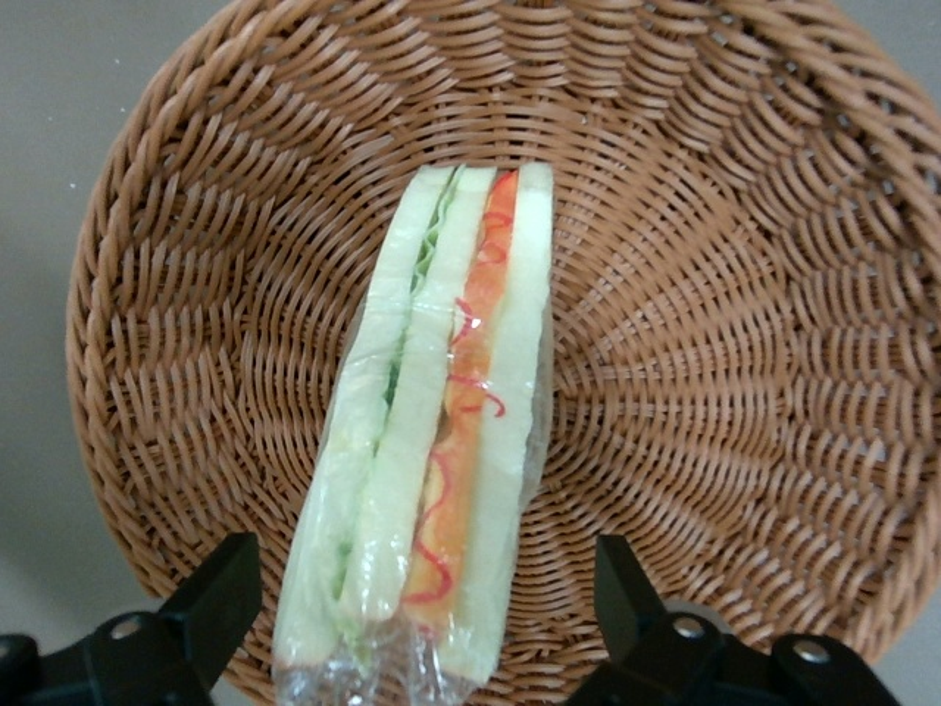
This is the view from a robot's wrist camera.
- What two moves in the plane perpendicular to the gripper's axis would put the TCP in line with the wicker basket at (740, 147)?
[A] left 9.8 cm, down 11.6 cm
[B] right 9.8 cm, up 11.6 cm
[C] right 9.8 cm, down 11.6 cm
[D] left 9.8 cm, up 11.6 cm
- [B]
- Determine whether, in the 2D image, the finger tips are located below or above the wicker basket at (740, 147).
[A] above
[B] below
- [B]
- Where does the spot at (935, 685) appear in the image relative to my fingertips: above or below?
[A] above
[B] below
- [B]
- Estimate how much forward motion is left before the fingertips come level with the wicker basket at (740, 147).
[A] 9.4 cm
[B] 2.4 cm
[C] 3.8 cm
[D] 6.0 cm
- [C]
